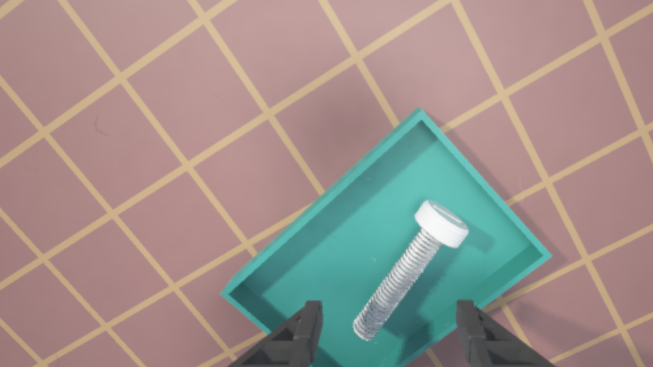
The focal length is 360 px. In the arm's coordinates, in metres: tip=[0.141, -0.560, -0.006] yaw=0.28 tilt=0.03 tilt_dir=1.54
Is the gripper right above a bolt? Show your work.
Bolt: pixel (410, 265)
Spot straight below the gripper: (387, 264)
Gap right in the image ≈ 0.008 m
Gap up in the image ≈ 0.007 m
Image right, in the arm's axes = (cos(yaw), sin(yaw)) = (cos(0.28), sin(0.28)) = (0.961, 0.276)
Image up, in the arm's axes = (-sin(yaw), cos(yaw)) = (-0.276, 0.961)
Move = gap right × image right + gap up × image up = 0.008 × (0.961, 0.276) + 0.007 × (-0.276, 0.961) = (0.006, 0.009) m
New position = tip + move = (0.141, -0.560) + (0.006, 0.009) = (0.147, -0.551) m
Length of the move = √(0.006² + 0.009²) = 0.011 m
Lined up (within 0.02 m)? 0.011 < 0.02, so yes
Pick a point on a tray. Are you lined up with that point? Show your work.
Tray: pixel (371, 246)
Spot straight below the gripper: (387, 264)
Gap right in the image ≈ -0.006 m
Gap up in the image ≈ 0.008 m
Image right, in the arm's axes = (cos(yaw), sin(yaw)) = (cos(0.28), sin(0.28)) = (0.961, 0.276)
Image up, in the arm's axes = (-sin(yaw), cos(yaw)) = (-0.276, 0.961)
Move = gap right × image right + gap up × image up = -0.006 × (0.961, 0.276) + 0.008 × (-0.276, 0.961) = (-0.008, 0.006) m
New position = tip + move = (0.141, -0.560) + (-0.008, 0.006) = (0.133, -0.554) m
Length of the move = √((-0.008)² + 0.006²) = 0.010 m
Lined up (within 0.02 m)? 0.010 < 0.02, so yes
